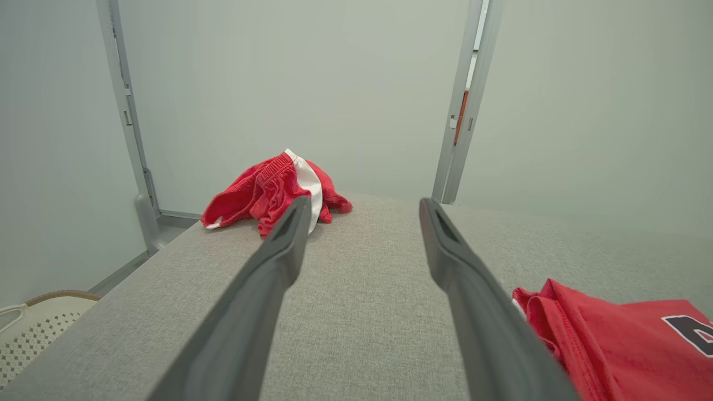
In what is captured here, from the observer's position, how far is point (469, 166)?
81.0 cm

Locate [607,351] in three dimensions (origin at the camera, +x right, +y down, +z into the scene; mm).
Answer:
(206, 131, 209)

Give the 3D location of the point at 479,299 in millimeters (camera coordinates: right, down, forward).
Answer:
(31, 27, 66)

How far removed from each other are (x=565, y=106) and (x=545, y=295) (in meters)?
0.69

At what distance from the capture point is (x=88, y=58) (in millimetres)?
545

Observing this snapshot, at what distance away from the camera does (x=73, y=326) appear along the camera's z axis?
0.835 feet

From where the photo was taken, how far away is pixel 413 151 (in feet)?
2.68

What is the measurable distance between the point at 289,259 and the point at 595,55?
92.6cm

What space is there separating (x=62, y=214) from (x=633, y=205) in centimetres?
146.8

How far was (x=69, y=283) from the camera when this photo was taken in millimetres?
572

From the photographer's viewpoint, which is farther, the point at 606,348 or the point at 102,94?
the point at 102,94

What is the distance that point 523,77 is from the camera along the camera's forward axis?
0.70 meters

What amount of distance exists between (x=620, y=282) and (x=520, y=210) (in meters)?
0.53

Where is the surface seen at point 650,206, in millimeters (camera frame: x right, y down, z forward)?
(886, 46, 774)

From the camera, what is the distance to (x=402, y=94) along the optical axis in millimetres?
759

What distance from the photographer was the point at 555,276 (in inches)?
13.31

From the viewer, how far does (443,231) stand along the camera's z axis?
9.0 centimetres

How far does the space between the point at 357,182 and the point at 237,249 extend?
1.809 feet

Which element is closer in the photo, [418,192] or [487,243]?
[487,243]

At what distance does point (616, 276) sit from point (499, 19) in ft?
2.06

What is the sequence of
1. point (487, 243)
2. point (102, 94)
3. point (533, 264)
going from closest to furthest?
point (533, 264)
point (487, 243)
point (102, 94)

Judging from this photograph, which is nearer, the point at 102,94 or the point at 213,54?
the point at 102,94

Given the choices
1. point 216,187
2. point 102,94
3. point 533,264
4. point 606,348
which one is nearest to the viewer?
point 606,348
